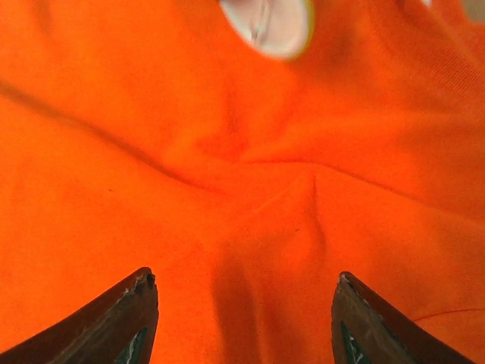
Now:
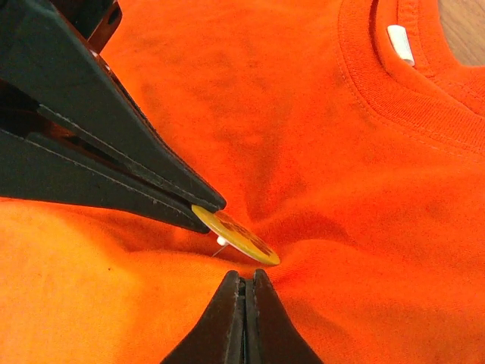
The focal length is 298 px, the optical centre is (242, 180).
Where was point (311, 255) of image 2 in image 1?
[313, 180]
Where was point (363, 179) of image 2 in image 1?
[367, 117]
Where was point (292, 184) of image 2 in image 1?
[300, 111]
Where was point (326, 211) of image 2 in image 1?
[330, 142]
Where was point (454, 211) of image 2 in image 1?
[440, 157]
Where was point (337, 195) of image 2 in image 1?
[342, 128]
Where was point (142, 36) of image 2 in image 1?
out of view
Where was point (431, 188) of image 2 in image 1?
[425, 134]
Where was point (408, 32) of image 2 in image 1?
out of view
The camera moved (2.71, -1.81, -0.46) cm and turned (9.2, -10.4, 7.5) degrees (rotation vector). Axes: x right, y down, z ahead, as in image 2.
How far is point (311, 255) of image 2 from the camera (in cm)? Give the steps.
Same point in image 1: (313, 180)
Lens distortion: small
Without the rotation = (313, 180) rotated by (-9.2, 10.4, -7.5) degrees = (377, 216)
Disparity in x = 377 - 311 = 66 px
Pixels from centre = 377 - 242 = 135 px
Depth = (focal length * move right - pixels from centre * move ahead) / disparity = (298 * 2.71 - 135 * (-0.46)) / 66 = (807.58 - (-62.1)) / 66 = 869.68 / 66 = 13.2 cm
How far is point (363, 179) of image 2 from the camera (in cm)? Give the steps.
Same point in image 1: (367, 117)
Lens distortion: small
Without the rotation = (367, 117) rotated by (-9.2, 10.4, -7.5) degrees = (425, 142)
Disparity in x = 425 - 363 = 62 px
Pixels from centre = 425 - 242 = 183 px
Depth = (focal length * move right - pixels from centre * move ahead) / disparity = (298 * 2.71 - 183 * (-0.46)) / 62 = (807.58 - (-84.18)) / 62 = 891.76 / 62 = 14.4 cm
